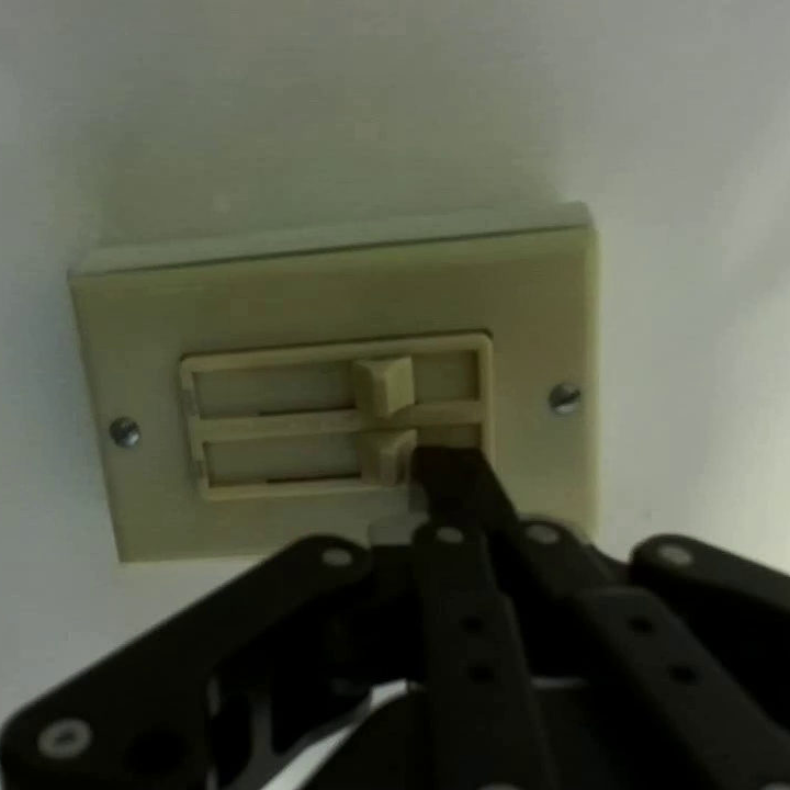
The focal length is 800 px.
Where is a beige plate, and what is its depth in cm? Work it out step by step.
Position in the image: (257, 302)
Endpoints: (92, 400), (598, 368)
Apparent span = √((598 - 92)² + (400 - 368)²) = 507 px
Actual span ≈ 11.0 cm
Depth = focal length · actual span / apparent span = 800 · 11.0 / 507 = 17.4 cm
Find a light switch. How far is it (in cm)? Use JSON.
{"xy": [335, 393], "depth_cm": 17.3}
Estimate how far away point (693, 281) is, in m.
0.205
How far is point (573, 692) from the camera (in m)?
0.095
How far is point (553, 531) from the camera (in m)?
0.128
